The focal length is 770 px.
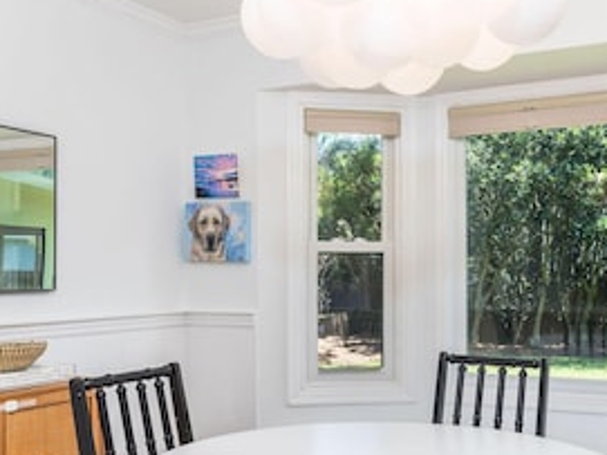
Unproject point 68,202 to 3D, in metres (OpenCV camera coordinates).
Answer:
(-0.94, -0.09, 3.26)

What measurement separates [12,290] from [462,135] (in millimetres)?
2014

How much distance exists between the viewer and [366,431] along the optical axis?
2.30 metres

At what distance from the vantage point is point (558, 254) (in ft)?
11.2

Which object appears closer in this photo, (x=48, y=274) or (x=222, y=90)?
(x=48, y=274)

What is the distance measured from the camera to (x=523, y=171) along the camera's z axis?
3504 mm

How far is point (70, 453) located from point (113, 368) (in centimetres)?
67

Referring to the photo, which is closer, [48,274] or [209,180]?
[48,274]

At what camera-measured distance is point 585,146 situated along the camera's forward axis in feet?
11.0

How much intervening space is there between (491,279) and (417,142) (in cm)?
74

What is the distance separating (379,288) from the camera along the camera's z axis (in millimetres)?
3693

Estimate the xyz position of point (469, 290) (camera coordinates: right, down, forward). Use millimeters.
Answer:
(800, 302, 3620)

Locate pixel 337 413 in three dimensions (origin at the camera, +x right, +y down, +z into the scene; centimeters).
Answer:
(16, 87, 357)

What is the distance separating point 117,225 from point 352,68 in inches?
76.6

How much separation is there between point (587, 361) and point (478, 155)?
3.55 feet

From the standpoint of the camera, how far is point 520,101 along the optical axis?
3411 millimetres

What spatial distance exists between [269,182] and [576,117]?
1405mm

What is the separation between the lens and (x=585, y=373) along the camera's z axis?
10.9 feet

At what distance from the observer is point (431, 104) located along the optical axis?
12.0 ft

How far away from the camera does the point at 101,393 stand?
7.61 ft

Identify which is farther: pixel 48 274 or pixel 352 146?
pixel 352 146
